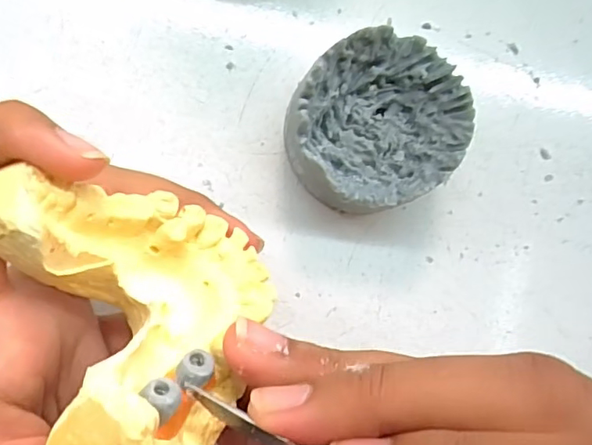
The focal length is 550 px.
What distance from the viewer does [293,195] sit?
180mm

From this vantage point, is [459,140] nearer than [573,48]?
Yes

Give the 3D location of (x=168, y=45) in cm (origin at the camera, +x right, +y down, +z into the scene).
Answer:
(-4.1, -5.6, 17.3)

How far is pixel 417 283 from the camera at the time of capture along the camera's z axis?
18.7 centimetres

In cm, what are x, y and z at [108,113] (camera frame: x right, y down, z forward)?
(-5.9, -3.4, 17.1)

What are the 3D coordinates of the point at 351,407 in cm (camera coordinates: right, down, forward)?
(0.9, 3.1, 9.4)

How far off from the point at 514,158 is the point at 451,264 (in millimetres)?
43

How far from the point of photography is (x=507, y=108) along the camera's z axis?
0.630 feet

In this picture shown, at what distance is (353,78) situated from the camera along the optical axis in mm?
168

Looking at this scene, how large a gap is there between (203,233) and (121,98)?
0.211 feet

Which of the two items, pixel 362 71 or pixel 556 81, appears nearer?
pixel 362 71

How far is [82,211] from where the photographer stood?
11.2 cm

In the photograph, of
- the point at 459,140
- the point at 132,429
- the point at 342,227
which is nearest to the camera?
the point at 132,429

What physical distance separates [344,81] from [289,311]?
0.245 feet

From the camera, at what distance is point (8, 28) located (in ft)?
0.545

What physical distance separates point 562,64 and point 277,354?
15.4 centimetres

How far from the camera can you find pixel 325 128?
174 mm

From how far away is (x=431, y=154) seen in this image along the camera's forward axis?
0.169 metres

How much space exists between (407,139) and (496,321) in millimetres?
71

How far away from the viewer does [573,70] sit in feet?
0.642

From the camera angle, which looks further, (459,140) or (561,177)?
(561,177)

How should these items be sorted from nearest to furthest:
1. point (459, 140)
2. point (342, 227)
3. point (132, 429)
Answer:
point (132, 429) → point (459, 140) → point (342, 227)

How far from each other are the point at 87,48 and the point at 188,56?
3.1cm
